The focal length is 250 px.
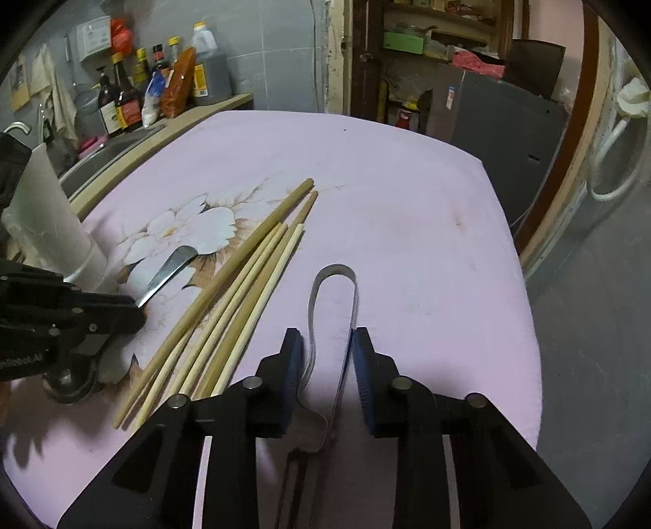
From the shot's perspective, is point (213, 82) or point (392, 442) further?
point (213, 82)

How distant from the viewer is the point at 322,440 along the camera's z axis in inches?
3.71

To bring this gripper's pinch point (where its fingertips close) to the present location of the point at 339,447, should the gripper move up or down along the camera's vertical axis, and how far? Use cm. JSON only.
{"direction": "down", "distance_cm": 4.2}

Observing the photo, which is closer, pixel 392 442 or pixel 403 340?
pixel 392 442

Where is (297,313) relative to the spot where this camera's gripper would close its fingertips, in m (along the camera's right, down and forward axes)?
(-0.015, -0.014, 0.006)

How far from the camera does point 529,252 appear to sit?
0.632 metres

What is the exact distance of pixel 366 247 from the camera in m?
0.164

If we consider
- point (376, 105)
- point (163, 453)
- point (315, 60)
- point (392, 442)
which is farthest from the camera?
point (376, 105)

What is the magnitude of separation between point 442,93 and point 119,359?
1277mm

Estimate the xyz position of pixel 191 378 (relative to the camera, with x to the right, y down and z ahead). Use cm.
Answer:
(-6.8, 5.6, 10.9)

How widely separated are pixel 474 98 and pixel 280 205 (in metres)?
0.891

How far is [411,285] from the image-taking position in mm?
144

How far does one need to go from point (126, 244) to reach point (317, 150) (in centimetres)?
21.9

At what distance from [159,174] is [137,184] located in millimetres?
34

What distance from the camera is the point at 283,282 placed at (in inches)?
5.87

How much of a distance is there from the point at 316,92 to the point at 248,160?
420mm

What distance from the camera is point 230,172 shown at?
23.1 cm

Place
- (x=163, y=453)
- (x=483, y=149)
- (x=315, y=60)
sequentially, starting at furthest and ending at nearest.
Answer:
(x=483, y=149), (x=315, y=60), (x=163, y=453)

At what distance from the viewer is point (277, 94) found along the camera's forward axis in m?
0.527

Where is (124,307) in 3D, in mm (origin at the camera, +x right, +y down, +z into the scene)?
(-122, 22, 117)

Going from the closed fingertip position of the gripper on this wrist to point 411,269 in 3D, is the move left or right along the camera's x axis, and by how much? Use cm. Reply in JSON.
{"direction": "right", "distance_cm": 5.5}

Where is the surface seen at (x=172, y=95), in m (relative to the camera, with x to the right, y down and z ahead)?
(-0.377, -0.442, 0.423)

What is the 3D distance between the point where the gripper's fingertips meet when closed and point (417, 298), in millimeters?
59

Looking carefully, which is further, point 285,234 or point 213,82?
point 213,82

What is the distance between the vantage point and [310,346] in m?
0.123

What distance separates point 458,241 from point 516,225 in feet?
3.276

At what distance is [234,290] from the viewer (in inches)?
5.71
